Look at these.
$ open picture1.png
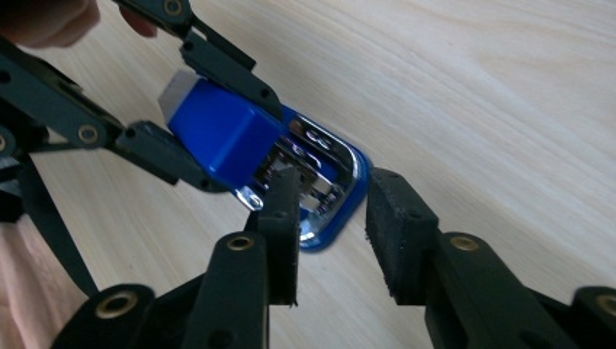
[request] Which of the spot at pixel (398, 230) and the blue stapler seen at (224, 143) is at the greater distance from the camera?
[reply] The blue stapler seen at (224, 143)
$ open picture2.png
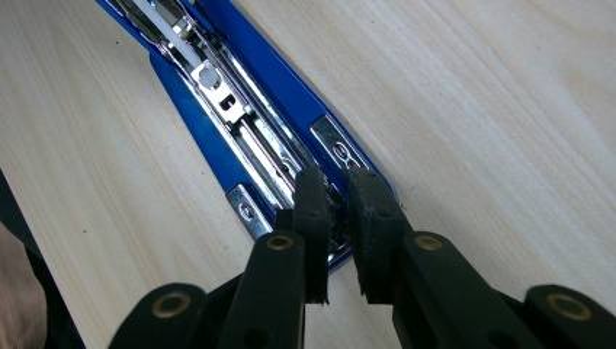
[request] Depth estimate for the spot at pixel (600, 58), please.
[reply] 122 mm
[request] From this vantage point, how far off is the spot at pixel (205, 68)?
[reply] 141 mm
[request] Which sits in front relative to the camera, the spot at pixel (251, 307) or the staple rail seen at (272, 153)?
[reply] The spot at pixel (251, 307)
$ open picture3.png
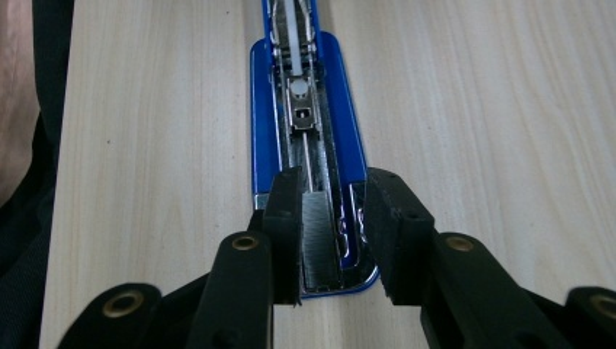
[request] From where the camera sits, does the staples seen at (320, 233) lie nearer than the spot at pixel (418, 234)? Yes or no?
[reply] No
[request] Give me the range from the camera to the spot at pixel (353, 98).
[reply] 171 mm
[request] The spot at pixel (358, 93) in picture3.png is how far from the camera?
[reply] 172 mm
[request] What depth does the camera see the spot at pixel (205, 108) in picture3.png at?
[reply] 173 mm
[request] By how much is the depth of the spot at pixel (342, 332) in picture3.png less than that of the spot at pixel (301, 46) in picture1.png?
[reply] 47 mm
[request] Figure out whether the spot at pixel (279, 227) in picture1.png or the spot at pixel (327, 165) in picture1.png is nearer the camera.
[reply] The spot at pixel (279, 227) in picture1.png
